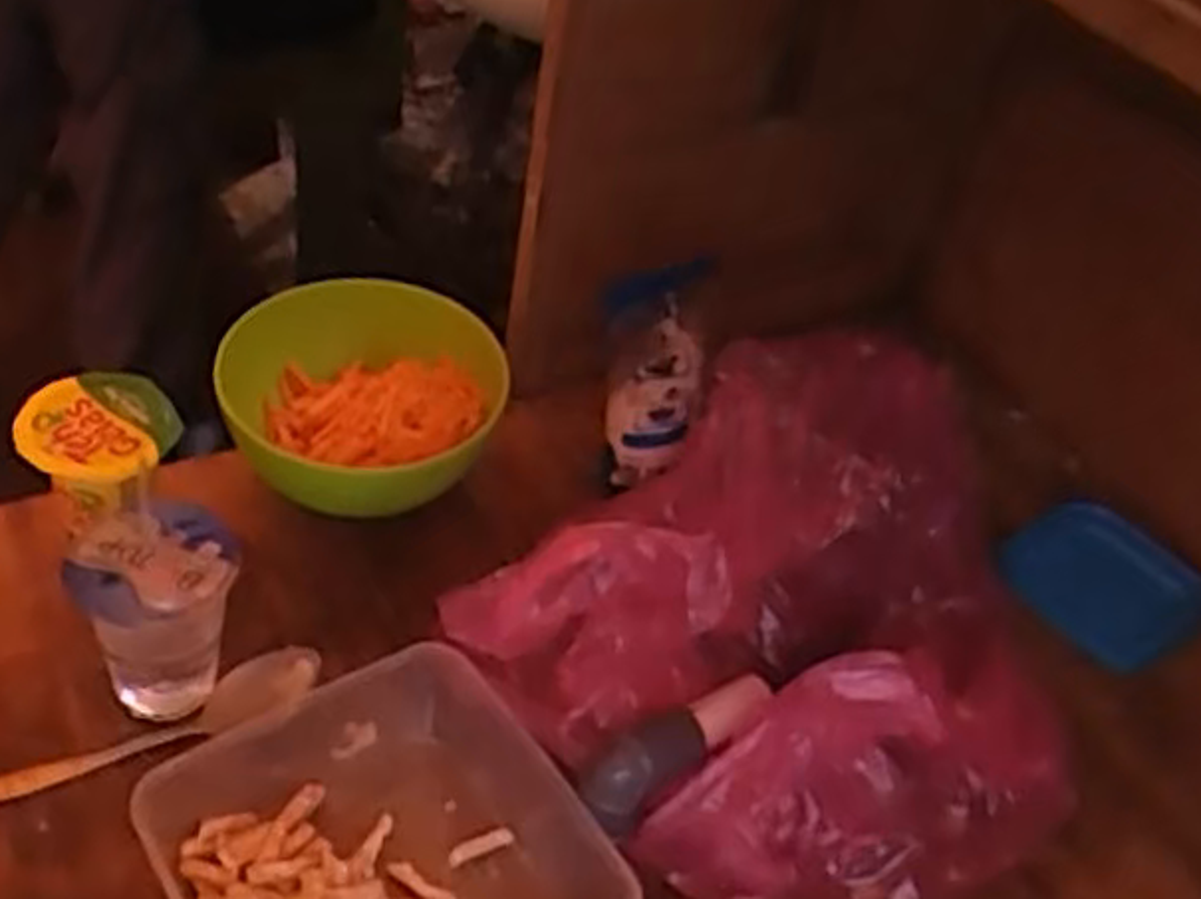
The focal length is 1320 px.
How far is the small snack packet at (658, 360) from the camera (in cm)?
71.5
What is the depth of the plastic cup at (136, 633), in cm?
59.6
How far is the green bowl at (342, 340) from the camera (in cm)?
71.1
